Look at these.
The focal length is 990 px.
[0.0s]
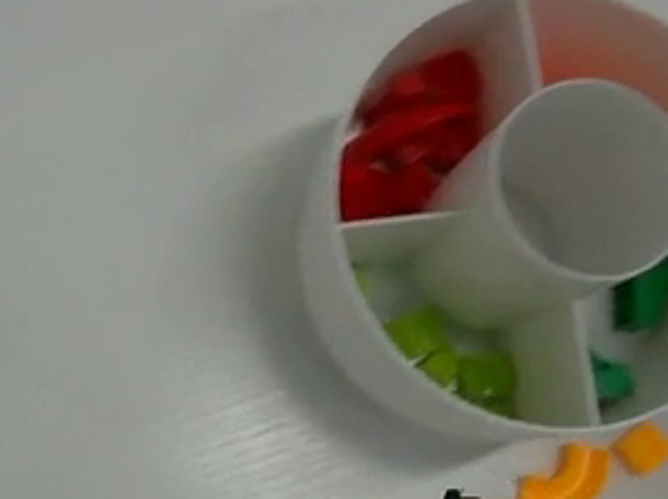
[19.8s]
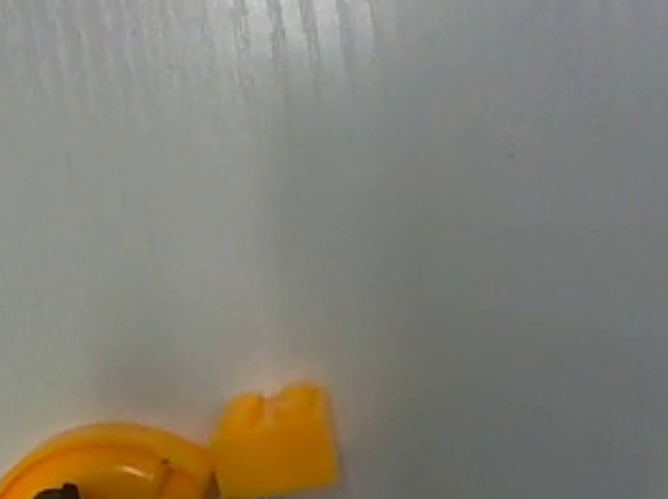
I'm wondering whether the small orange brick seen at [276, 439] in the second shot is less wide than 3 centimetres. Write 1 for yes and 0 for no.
1

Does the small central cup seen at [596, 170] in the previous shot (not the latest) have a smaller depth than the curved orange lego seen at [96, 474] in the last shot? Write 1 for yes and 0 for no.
0

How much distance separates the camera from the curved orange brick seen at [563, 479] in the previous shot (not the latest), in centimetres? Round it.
about 40 centimetres

